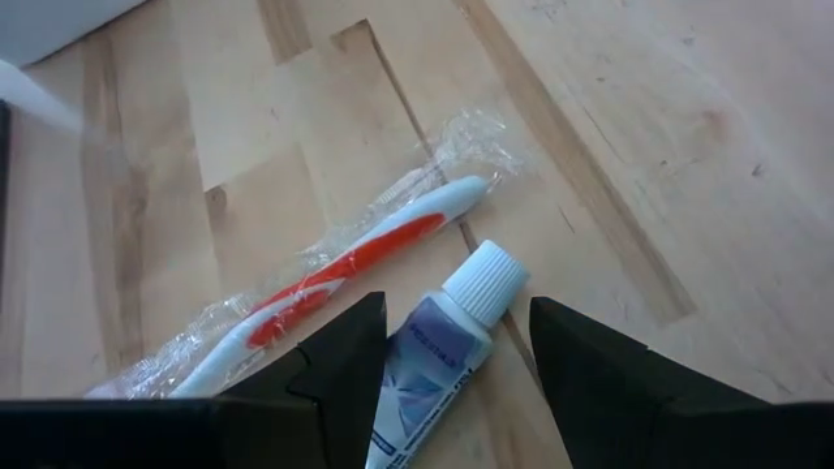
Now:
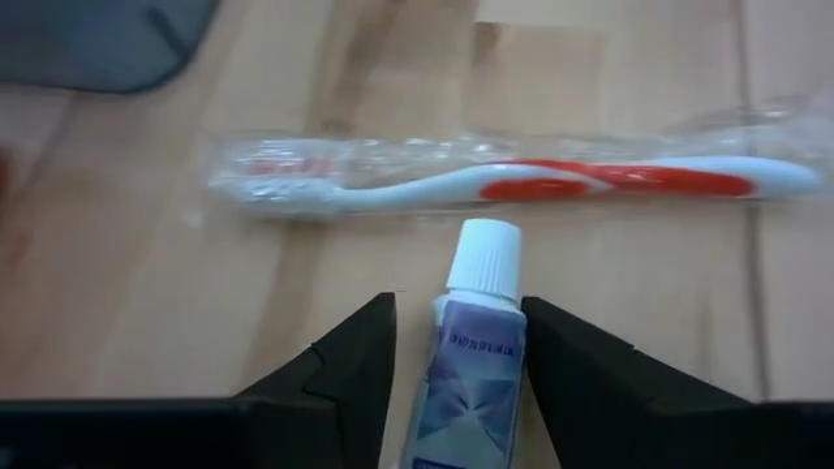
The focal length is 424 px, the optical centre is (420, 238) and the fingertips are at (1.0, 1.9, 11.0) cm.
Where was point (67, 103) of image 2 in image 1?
out of view
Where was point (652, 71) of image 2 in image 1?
[343, 153]
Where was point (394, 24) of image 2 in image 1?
[143, 233]
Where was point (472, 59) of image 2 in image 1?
[211, 226]
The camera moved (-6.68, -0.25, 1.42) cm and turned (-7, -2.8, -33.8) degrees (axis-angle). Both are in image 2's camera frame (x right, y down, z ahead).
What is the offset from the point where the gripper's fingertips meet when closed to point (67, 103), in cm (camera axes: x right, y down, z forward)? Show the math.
In image 1: out of view, so can't triangulate
Estimated depth ≈ 15.6 cm
Right of the camera ≈ -13.2 cm
Down from the camera ≈ -5.0 cm
Offset = (right, down, depth) - fingertips = (-13.2, -5.0, 15.6) - (1.0, 1.9, 11.0) = (-14.2, -6.9, 4.6) cm
Between the fingers? no
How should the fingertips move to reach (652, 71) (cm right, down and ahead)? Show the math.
In image 1: (343, 153)
Lens distortion: small
Without the rotation = (343, 153) rotated by (7, 2.8, 33.8) degrees = (438, 77)
Shift in x = 438 - 652 = -214 px
Pixels from centre = 438 - 420 = 18 px
Depth = (focal length * move right - pixels from centre * move ahead) / shift = (424 * (-6.68) - 18 * 1.42) / (-214) = (-2832.32 - 25.56) / (-214) = -2857.88 / (-214) = 13.4 cm
Right of the camera = (x - centre x) * depth / focal length = (652 - 420) * 13.4 / 424 = 7.3 cm
Down from the camera = (y - centre y) * depth / focal length = (71 - 238) * 13.4 / 424 = -5.3 cm
Offset = (right, down, depth) - fingertips = (7.3, -5.3, 13.4) - (1.0, 1.9, 11.0) = (6.3, -7.2, 2.4) cm
Between the fingers? no
